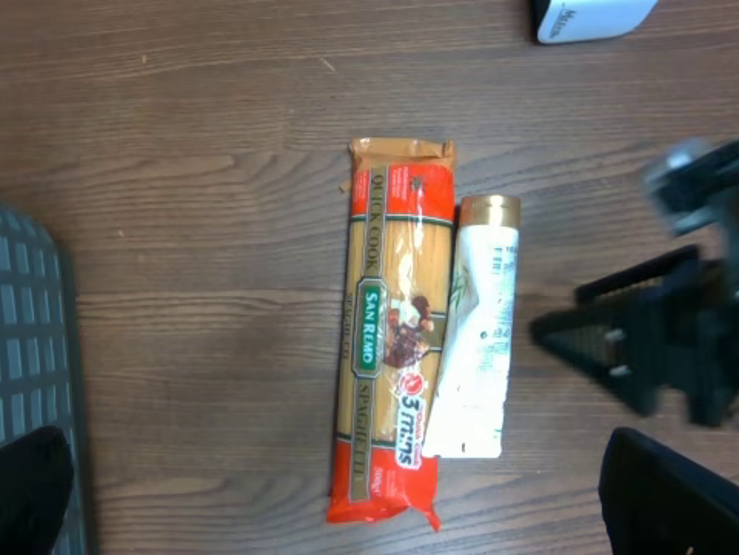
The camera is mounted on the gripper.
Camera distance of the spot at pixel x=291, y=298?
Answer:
438mm
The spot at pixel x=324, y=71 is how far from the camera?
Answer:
456mm
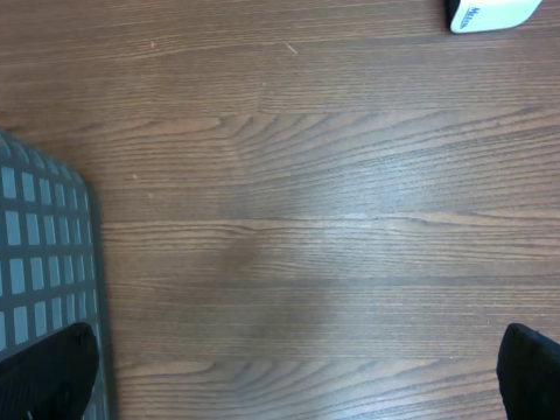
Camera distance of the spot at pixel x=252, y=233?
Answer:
444mm
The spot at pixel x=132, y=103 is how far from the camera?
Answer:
470mm
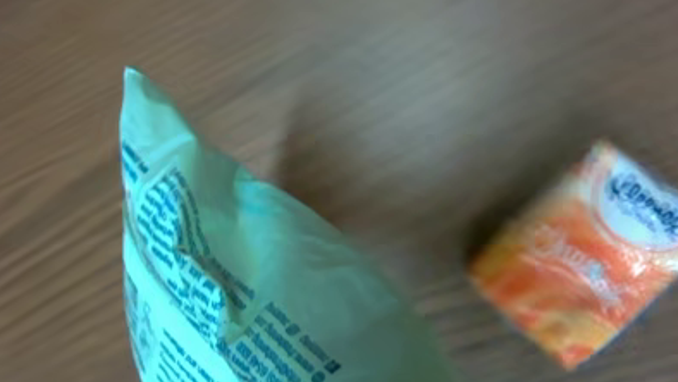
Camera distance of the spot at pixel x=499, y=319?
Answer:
241mm
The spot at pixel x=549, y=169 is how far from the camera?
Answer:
233mm
